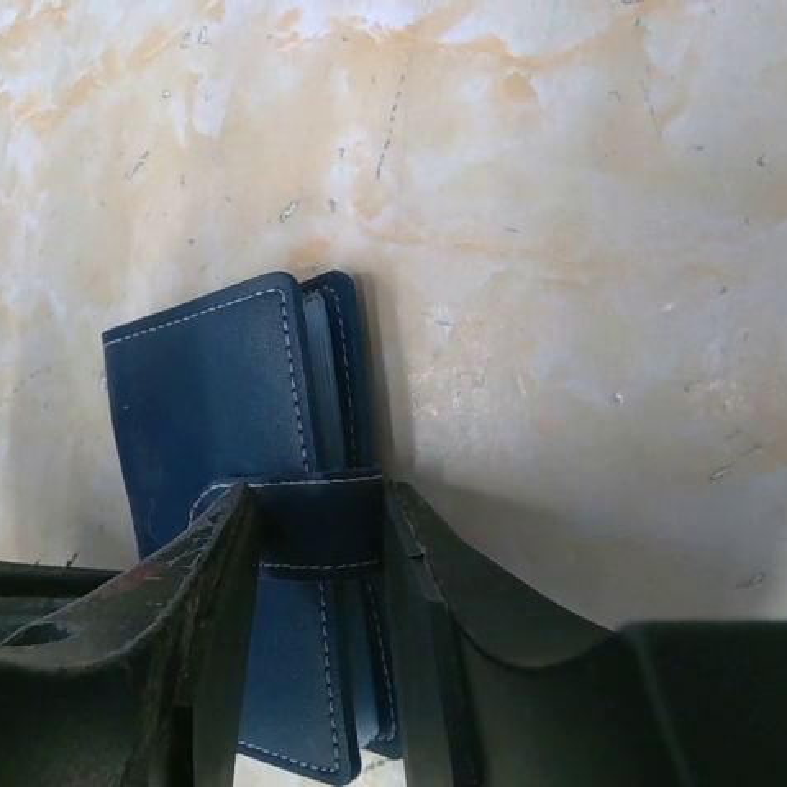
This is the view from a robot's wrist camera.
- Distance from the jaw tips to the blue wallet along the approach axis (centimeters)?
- 2.6 cm.
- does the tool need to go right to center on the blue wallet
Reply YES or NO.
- NO.
